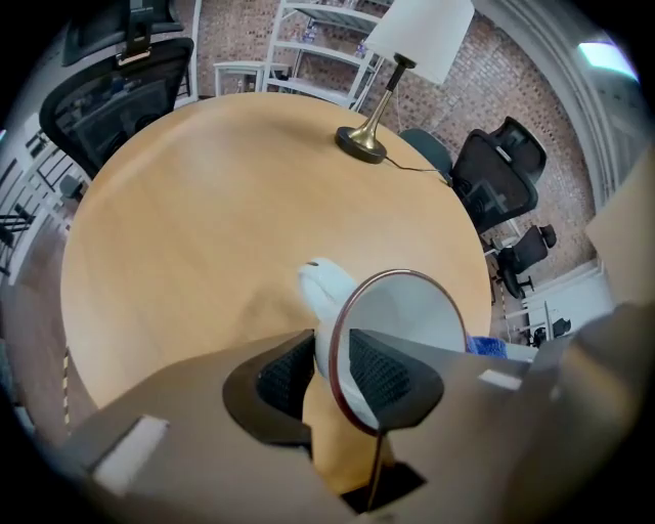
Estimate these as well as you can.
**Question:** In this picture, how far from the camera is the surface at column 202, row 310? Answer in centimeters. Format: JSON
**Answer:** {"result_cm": 11.4}

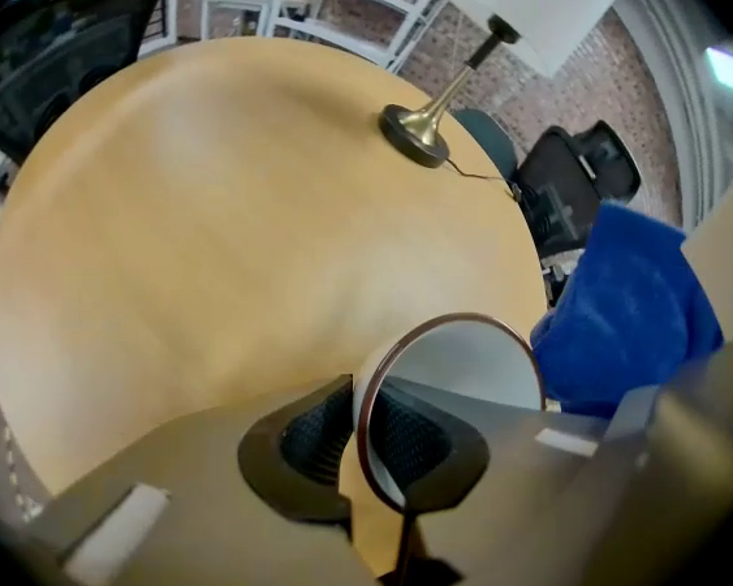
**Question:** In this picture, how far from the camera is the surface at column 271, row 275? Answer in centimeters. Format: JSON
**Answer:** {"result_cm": 13.3}

